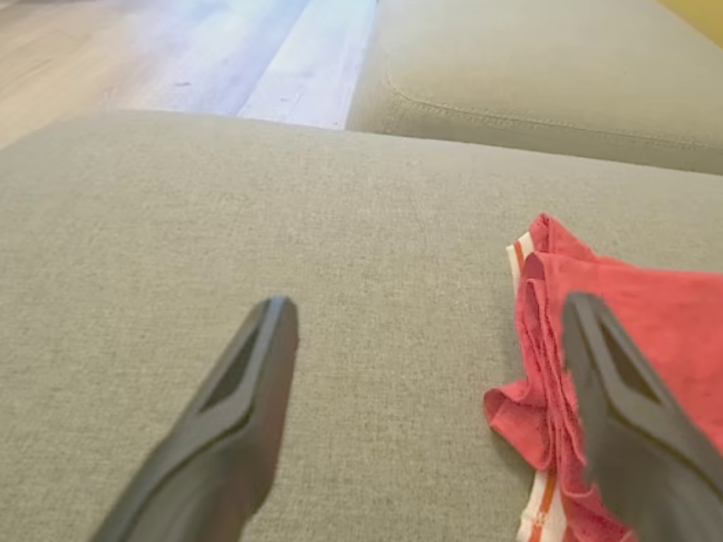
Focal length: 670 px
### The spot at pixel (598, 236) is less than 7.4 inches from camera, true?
No

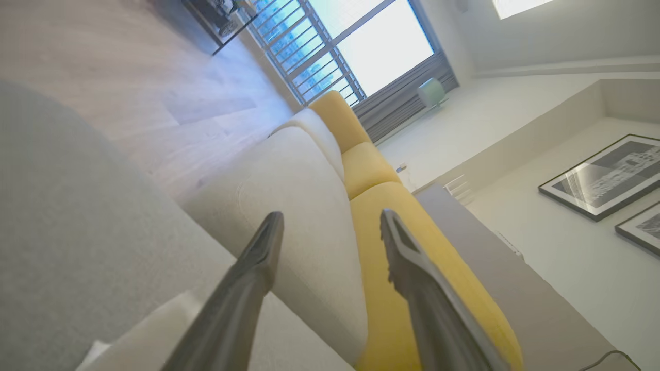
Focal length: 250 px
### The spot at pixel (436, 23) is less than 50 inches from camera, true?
No

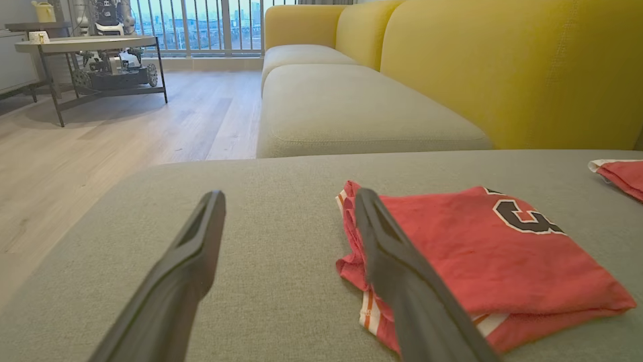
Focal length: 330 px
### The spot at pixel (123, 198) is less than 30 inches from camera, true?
Yes

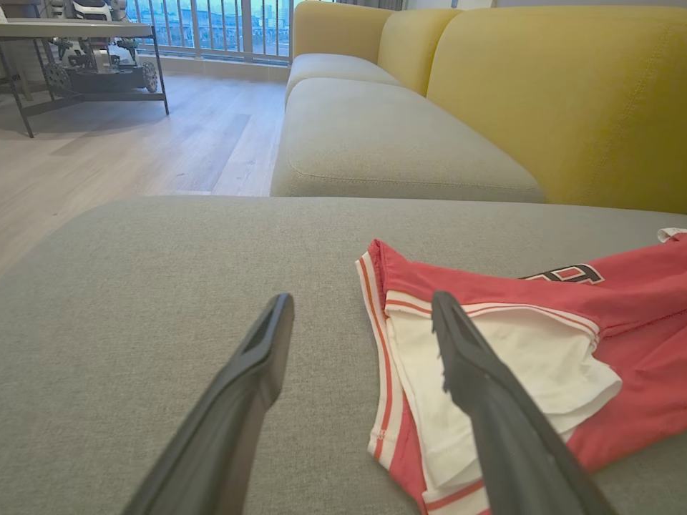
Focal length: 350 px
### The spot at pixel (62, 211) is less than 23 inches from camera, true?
No

